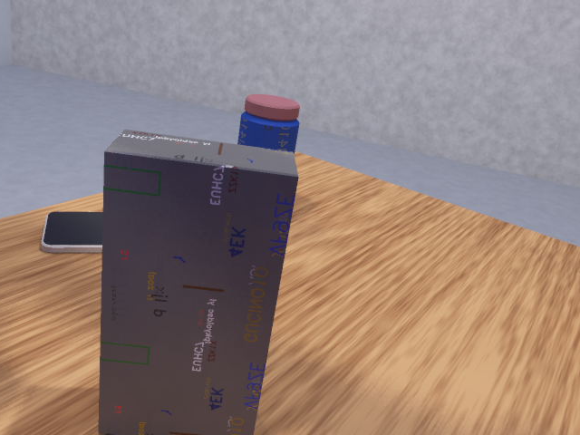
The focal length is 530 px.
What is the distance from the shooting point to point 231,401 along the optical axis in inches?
11.65

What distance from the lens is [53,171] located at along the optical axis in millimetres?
2341

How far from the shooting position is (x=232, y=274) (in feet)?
0.865

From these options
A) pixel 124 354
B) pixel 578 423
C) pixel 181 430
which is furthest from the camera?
pixel 578 423

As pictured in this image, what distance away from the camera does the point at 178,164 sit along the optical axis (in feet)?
0.786

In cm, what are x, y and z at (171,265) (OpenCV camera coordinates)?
(-5.8, 2.3, 26.0)

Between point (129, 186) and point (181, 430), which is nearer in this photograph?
point (129, 186)

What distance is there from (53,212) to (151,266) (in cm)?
32.0

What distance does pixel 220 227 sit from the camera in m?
0.253

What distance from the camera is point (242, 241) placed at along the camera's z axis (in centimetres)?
25.7

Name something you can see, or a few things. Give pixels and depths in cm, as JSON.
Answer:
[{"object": "box", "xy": [189, 282], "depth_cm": 26.4}]

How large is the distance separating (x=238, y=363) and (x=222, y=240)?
74mm

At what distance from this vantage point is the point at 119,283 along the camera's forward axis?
0.262 meters

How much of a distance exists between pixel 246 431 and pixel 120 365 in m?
0.082

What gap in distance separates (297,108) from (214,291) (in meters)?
0.328

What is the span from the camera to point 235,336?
279 millimetres

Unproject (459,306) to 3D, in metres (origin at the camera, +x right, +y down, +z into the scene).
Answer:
(0.157, 0.083, 0.505)
